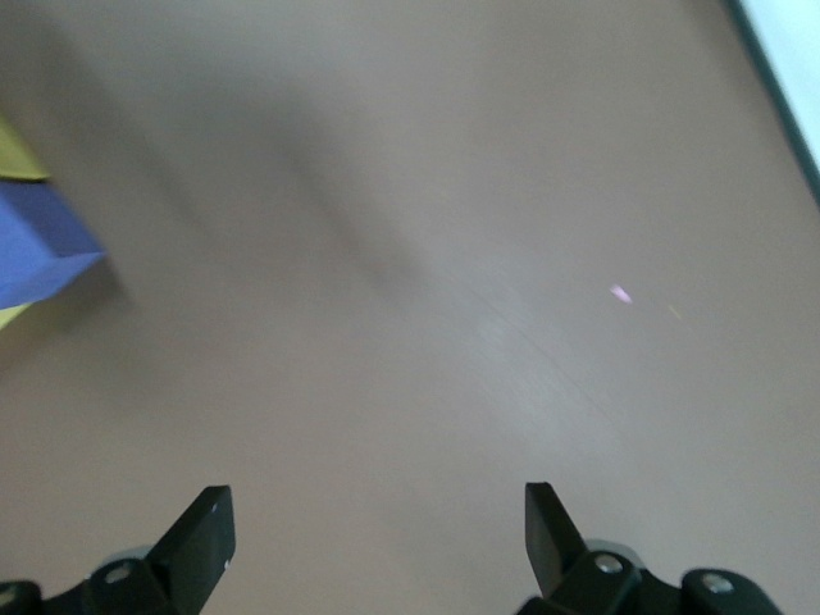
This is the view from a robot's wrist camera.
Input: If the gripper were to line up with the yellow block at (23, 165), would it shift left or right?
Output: left
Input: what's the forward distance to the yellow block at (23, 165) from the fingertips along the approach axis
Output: 19.8 centimeters
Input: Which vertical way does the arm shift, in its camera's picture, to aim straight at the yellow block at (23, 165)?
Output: up
